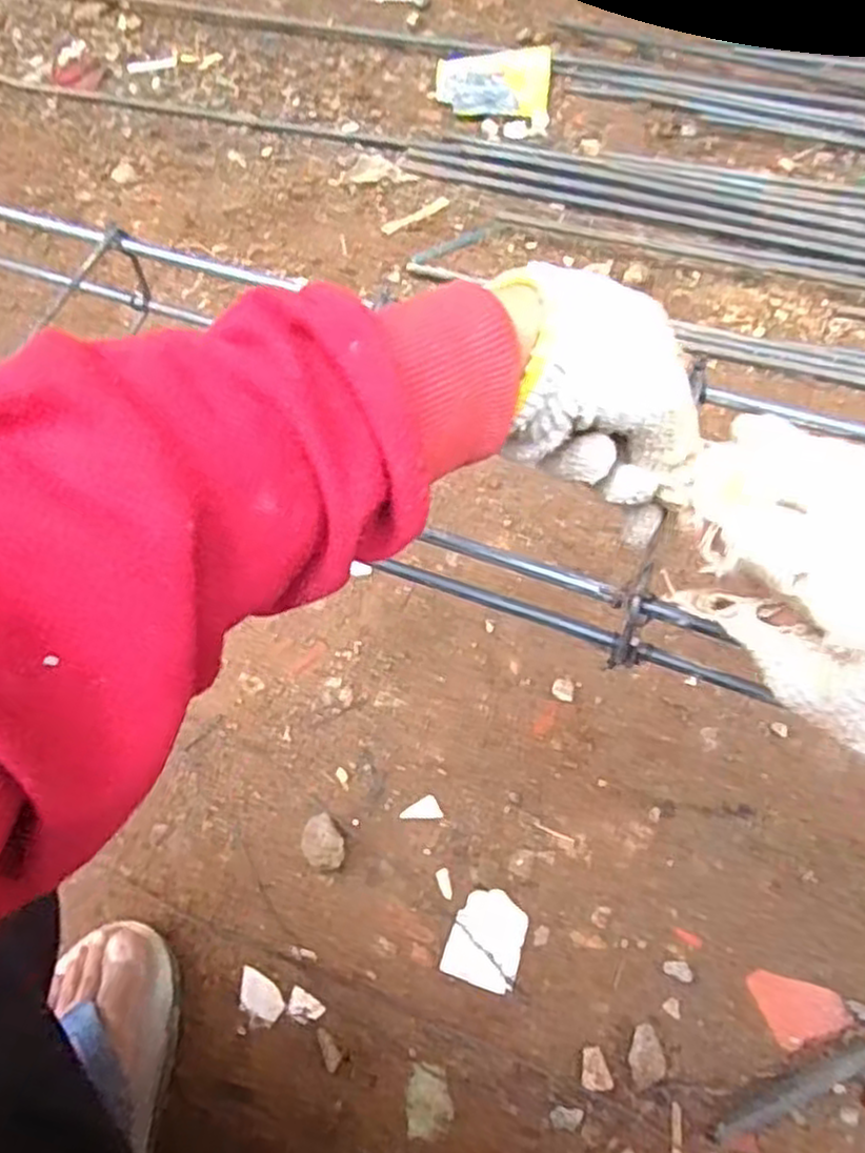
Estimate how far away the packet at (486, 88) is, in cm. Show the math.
Edges: (435, 88), (549, 88)
Physical span ≈ 14.7 cm
Span in the image = 549 - 435 = 114 px
Focal length ≈ 770 px
Distance from the camera = focal length · physical span / span in the image = 770 · 14.7 / 114 = 99.3 cm
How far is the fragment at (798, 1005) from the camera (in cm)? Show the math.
Edges: (758, 969), (799, 1048)
Physical span ≈ 5.9 cm
Span in the image = √((799 - 758)² + (1048 - 969)²) = 89 px
Distance from the camera = focal length · physical span / span in the image = 770 · 5.9 / 89 = 51.0 cm
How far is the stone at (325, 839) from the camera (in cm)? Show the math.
Edges: (323, 812), (323, 873)
Physical span ≈ 4.4 cm
Span in the image = 873 - 812 = 61 px
Distance from the camera = focal length · physical span / span in the image = 770 · 4.4 / 61 = 55.5 cm
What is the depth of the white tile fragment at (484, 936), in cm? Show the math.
Edges: (503, 891), (469, 985)
Physical span ≈ 7.0 cm
Span in the image = √((503 - 469)² + (985 - 891)²) = 100 px
Distance from the camera = focal length · physical span / span in the image = 770 · 7.0 / 100 = 53.9 cm
